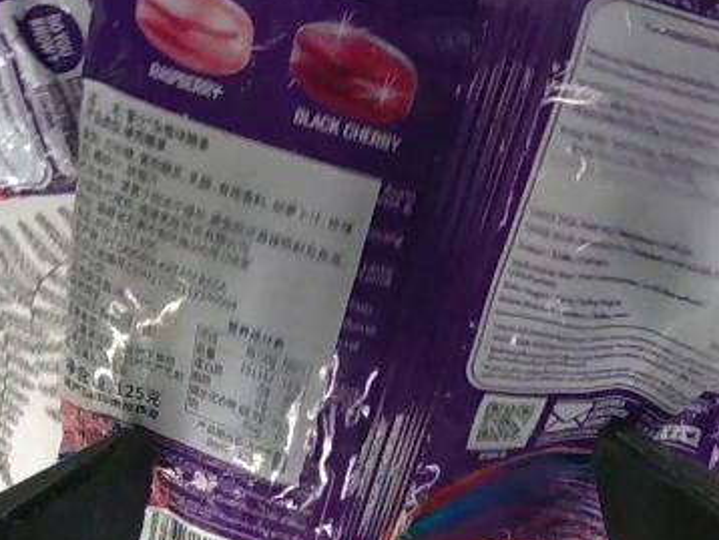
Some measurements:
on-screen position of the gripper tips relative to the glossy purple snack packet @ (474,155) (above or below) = below
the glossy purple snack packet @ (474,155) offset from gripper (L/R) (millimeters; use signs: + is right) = 15
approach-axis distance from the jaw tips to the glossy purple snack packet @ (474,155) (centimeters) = 1.6
